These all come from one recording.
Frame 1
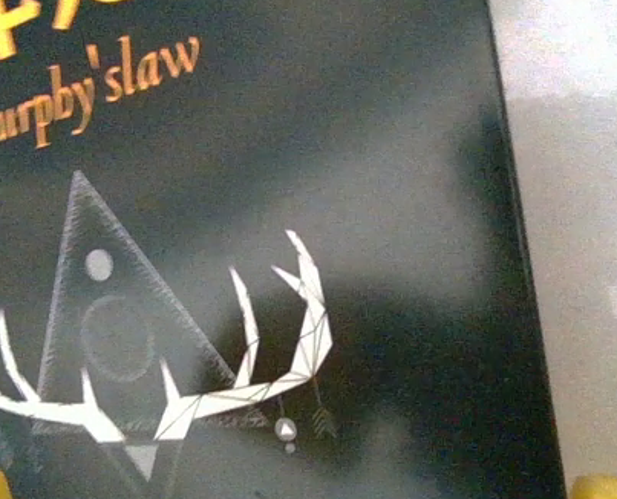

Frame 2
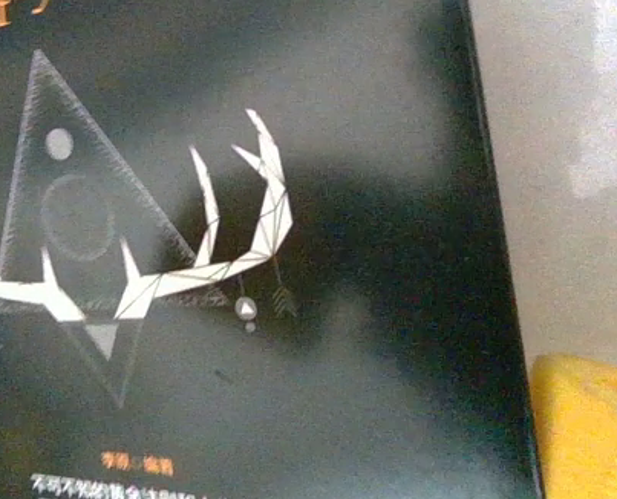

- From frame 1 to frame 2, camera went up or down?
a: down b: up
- a
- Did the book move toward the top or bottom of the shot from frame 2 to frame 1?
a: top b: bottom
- b
